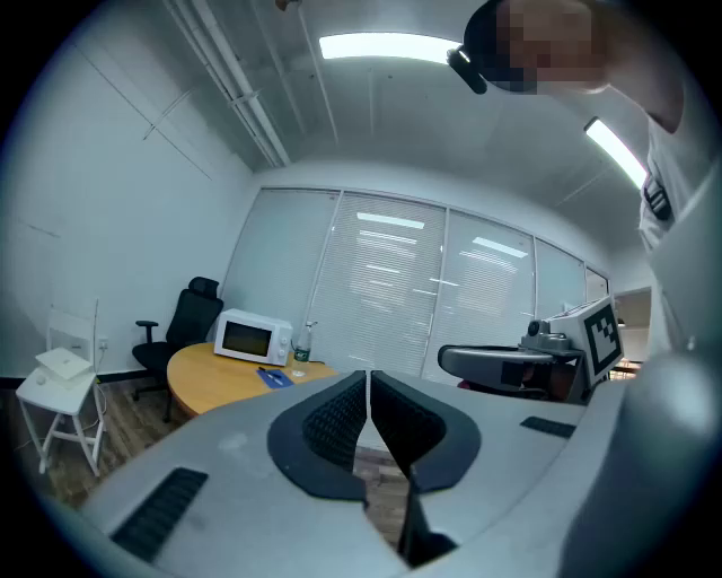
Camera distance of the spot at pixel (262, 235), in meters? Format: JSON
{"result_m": 1.65}
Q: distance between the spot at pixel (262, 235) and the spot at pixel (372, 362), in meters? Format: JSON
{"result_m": 1.71}
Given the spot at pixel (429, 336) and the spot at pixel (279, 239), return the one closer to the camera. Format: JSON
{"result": "spot at pixel (429, 336)"}
